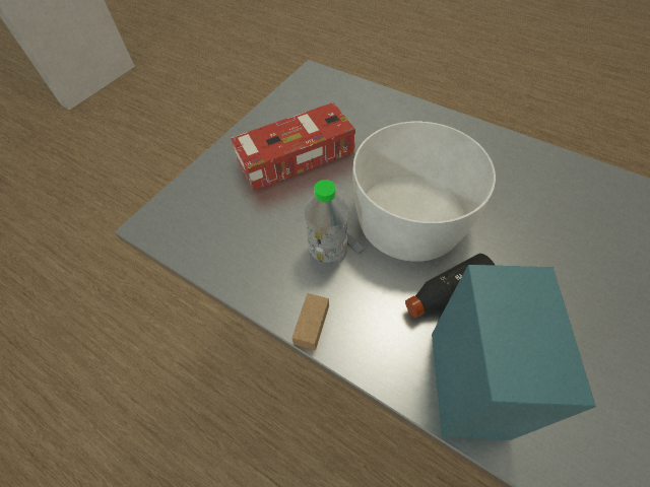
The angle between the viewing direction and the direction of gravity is 34 degrees.
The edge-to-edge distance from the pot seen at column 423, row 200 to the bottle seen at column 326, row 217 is 2.5 cm.
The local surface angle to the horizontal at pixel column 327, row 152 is 90 degrees.
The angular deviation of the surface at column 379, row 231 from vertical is 6 degrees.
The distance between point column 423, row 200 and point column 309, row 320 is 31.5 cm.
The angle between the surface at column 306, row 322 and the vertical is 90 degrees.
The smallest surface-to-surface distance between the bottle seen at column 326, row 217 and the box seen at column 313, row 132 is 15.5 cm.
